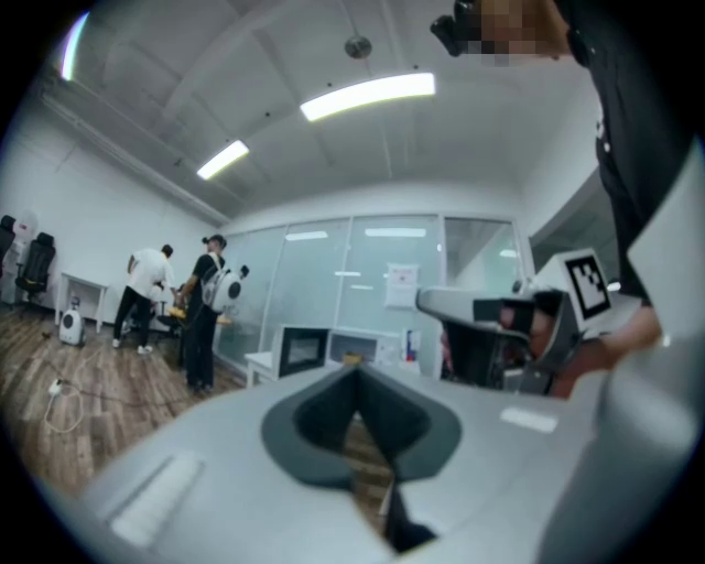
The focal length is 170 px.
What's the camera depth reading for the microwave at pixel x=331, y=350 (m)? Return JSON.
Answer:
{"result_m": 0.92}
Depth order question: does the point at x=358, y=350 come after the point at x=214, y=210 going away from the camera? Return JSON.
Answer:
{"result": false}
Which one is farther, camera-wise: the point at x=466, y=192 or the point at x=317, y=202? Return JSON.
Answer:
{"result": "point at x=317, y=202"}
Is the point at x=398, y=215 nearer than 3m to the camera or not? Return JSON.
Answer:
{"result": true}
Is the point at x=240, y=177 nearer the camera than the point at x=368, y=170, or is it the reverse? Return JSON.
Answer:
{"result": "point at x=368, y=170"}
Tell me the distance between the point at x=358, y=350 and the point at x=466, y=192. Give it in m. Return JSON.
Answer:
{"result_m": 2.19}
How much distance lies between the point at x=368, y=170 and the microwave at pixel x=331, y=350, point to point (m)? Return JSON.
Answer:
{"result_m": 2.49}
